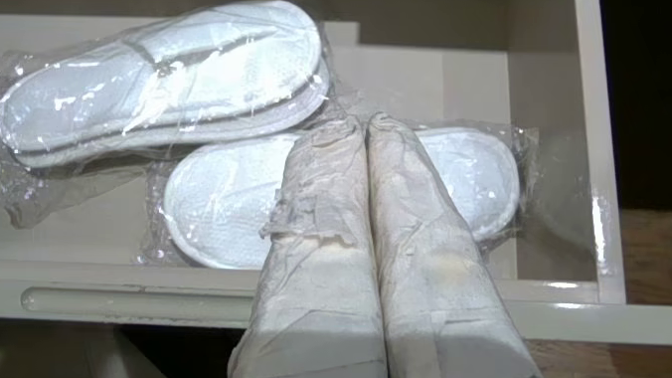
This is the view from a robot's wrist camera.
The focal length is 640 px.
In this image, the depth of the point at <497, 111> is roughly 52 cm.
The range from the camera to the point at <225, 194> is 46 cm.
As the crow flies, the point at <225, 194> to the point at <167, 142> is 6 cm.
Depth-wise, of the point at <224, 308> and the point at <298, 99>, the nearer is the point at <224, 308>.
Along the camera's viewing axis, the point at <167, 142> is 48 cm out.
